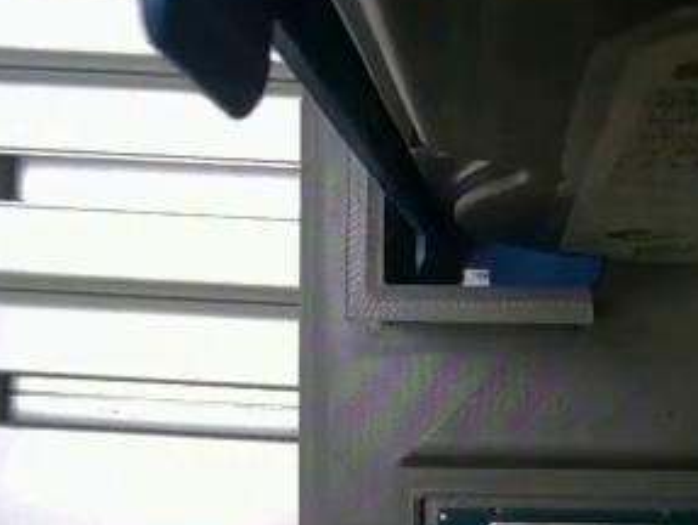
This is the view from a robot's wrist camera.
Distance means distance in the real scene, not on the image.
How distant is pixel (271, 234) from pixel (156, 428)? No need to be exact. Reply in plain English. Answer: Pixel (156, 428) and pixel (271, 234) sit about 0.04 meters from each other.
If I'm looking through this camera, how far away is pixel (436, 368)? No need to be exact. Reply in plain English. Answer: Looking through the camera, pixel (436, 368) is about 0.16 meters away.
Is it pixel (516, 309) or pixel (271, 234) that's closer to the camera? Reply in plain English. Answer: Of pixel (516, 309) and pixel (271, 234), nearest the camera position is pixel (516, 309).
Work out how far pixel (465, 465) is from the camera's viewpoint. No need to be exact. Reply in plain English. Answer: The camera is separated from pixel (465, 465) by 0.16 meters.
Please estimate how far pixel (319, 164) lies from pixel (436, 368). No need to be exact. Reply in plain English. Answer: The vector from pixel (319, 164) to pixel (436, 368) has a length of 0.04 meters.
